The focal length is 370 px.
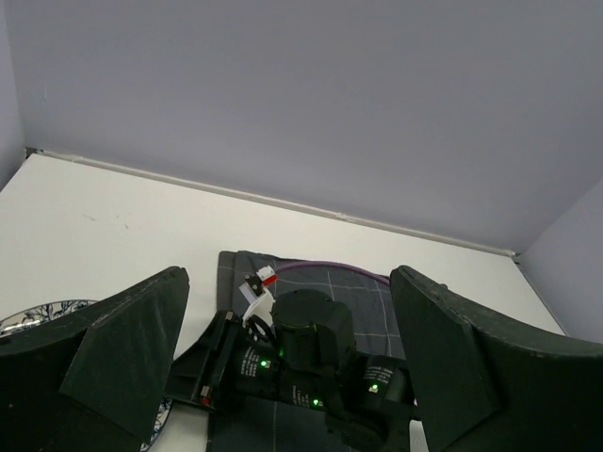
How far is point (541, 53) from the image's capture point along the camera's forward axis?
62.7 cm

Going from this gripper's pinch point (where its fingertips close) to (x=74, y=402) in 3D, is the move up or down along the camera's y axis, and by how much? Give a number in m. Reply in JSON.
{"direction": "down", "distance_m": 0.020}

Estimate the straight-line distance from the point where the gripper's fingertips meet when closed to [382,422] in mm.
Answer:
233

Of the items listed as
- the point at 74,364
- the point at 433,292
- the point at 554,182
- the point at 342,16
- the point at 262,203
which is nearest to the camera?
the point at 74,364

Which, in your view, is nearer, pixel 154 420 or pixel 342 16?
pixel 154 420

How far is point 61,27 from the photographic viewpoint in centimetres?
53.2

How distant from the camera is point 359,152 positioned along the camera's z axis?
0.730 meters

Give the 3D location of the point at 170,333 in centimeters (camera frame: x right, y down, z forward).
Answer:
(-4.8, 3.6, 13.0)

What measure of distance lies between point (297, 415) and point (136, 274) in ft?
0.969

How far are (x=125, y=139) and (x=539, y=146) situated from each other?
2.696 ft

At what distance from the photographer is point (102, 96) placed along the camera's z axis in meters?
0.604

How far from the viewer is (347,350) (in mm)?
339

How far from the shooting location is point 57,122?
0.628 meters

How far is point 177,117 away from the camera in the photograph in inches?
25.32

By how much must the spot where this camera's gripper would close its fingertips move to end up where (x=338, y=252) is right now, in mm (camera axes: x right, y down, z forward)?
(74, 26, 576)

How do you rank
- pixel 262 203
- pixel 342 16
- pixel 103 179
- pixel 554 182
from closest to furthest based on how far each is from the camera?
pixel 342 16, pixel 103 179, pixel 262 203, pixel 554 182

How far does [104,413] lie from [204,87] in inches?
23.92

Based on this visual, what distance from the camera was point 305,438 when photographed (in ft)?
1.452

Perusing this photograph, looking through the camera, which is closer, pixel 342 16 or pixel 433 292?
pixel 433 292

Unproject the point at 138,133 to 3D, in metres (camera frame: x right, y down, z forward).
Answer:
(-0.296, -0.176, 0.657)

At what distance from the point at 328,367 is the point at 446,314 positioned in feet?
0.832

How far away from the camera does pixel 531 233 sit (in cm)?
95.5

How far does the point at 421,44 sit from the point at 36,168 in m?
0.668

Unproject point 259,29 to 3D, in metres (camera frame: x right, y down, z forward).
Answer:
(-0.068, -0.308, 0.559)

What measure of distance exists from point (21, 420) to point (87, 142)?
0.711 m

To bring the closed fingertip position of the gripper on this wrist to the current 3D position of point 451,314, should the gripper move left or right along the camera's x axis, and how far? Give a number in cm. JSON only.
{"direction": "right", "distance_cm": 4.3}

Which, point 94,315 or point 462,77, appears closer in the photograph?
point 94,315
